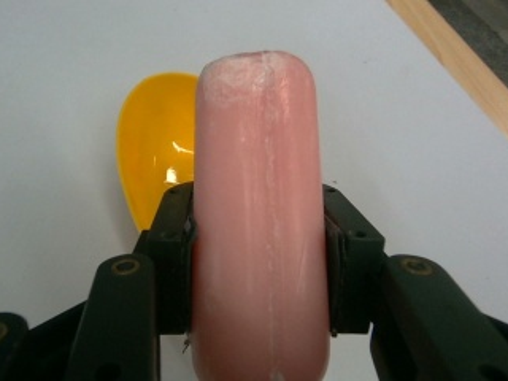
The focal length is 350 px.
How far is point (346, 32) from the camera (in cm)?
25.7
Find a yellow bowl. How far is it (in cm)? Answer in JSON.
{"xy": [156, 123], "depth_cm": 16.8}
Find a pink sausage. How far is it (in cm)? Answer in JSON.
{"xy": [259, 332], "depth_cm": 7.2}
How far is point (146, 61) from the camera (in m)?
0.231
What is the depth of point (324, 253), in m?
0.079
